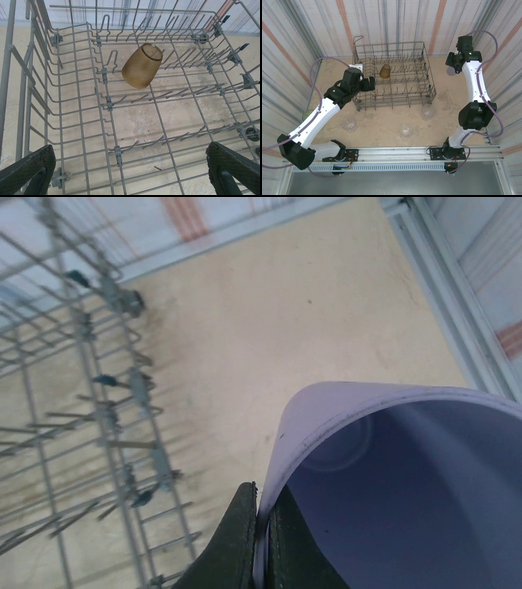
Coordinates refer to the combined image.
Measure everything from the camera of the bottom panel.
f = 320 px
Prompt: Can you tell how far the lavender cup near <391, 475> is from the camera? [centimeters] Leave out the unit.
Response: 16.3

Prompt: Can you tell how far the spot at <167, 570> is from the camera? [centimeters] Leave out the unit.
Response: 34.1

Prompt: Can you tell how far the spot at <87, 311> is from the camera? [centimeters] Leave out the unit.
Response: 41.8

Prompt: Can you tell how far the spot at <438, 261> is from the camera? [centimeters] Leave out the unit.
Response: 38.5

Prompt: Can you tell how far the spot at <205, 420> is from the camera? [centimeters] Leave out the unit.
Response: 36.7

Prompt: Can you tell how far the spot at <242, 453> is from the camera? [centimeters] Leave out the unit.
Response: 35.4

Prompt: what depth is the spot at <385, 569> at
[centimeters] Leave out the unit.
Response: 12.6

